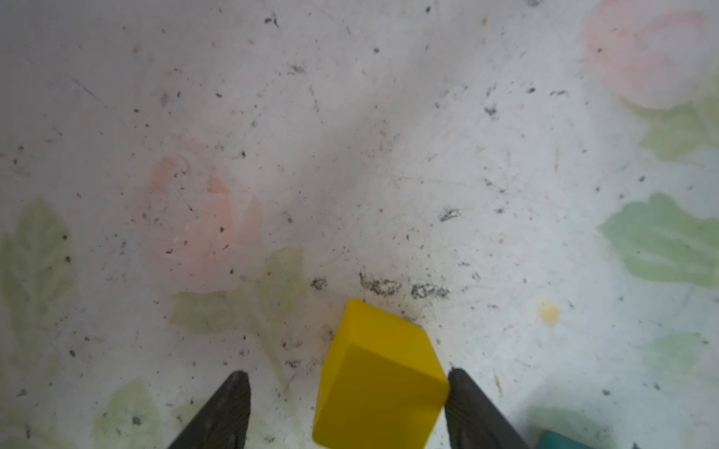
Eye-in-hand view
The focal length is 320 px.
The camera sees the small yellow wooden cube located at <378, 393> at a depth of 87 mm.
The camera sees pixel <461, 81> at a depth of 105 mm.
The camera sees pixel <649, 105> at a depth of 107 mm.
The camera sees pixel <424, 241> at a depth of 112 mm.
